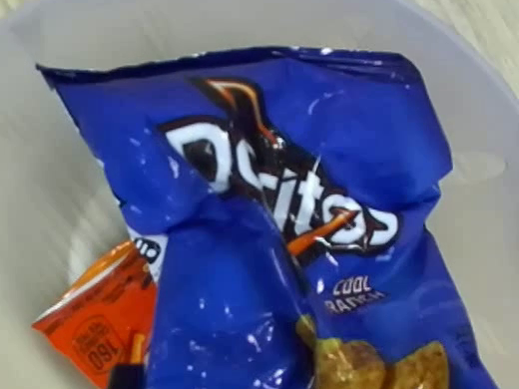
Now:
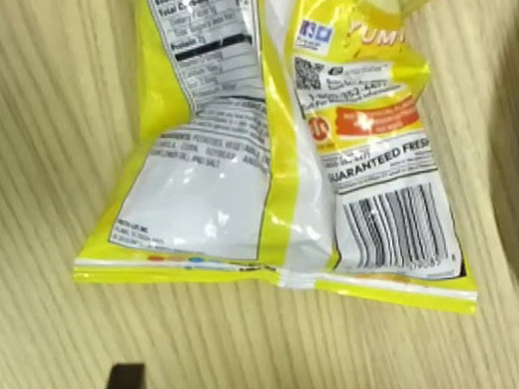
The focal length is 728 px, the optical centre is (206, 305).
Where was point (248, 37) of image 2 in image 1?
out of view
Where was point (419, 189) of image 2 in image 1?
out of view
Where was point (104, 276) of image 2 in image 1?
out of view
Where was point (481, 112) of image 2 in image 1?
out of view
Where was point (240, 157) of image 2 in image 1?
out of view
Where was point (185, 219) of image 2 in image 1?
out of view
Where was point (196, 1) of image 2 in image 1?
out of view
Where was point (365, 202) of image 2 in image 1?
out of view
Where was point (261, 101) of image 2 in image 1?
out of view
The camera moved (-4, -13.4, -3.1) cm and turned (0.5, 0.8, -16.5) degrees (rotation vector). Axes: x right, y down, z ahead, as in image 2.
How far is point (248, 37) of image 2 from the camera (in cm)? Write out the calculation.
Same point in image 1: out of view, so can't triangulate
Estimated depth ≈ 20.7 cm
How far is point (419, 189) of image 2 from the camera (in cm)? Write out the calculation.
Same point in image 1: out of view, so can't triangulate
Estimated depth ≈ 22.6 cm
